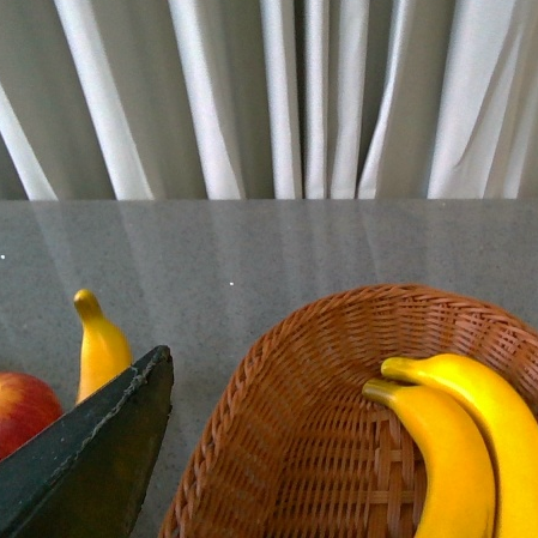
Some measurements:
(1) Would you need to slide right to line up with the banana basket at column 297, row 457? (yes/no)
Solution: No
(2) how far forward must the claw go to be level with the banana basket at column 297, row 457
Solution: 139 mm
